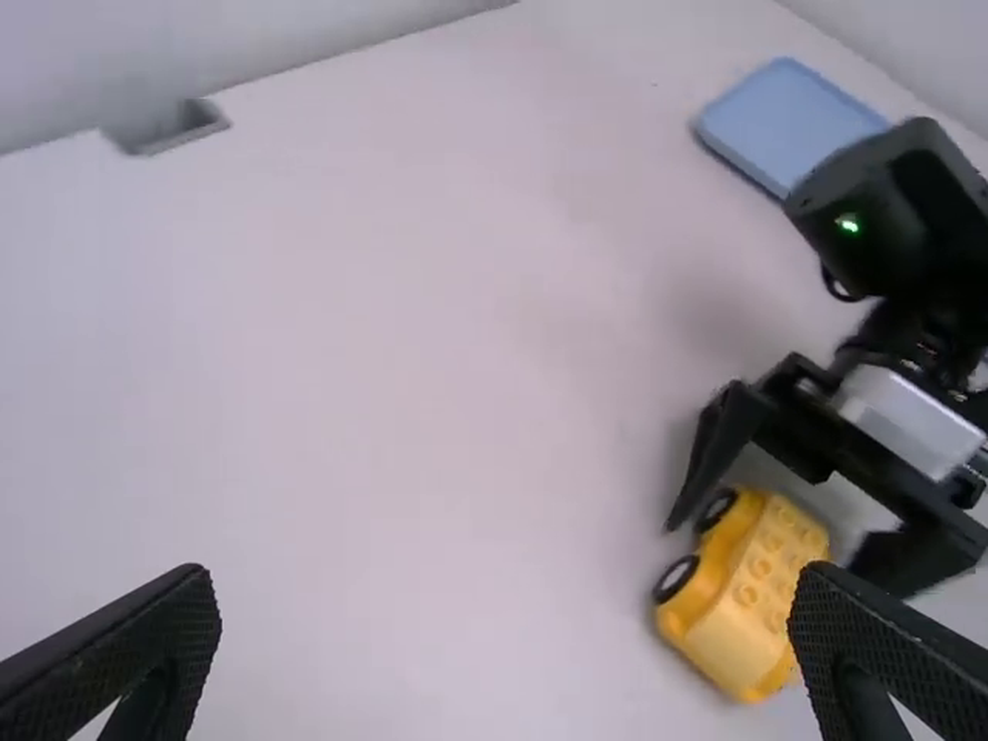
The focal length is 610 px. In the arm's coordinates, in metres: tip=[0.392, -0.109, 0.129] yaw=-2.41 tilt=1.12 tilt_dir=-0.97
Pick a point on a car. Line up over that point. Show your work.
Car: at (744, 596)
Where the gripper would land: (397, 727)
Error right in the image ~ 0.136 m
Error up in the image ~ 0.047 m
Image right, in the arm's axes = (cos(yaw), sin(yaw)) = (cos(-2.41), sin(-2.41)) = (-0.744, -0.668)
Image up, in the arm's axes = (-sin(yaw), cos(yaw)) = (0.668, -0.744)
Move = error right * image right + error up * image up = 0.136 * (-0.744, -0.668) + 0.047 * (0.668, -0.744) = (-0.070, -0.126) m
Target = tip + move = (0.392, -0.109) + (-0.070, -0.126) = (0.322, -0.235) m
Length of the move = sqrt((-0.070)**2 + (-0.126)**2) = 0.144 m
Lined up before the move (within 0.02 m)? 0.144 >= 0.02, so no
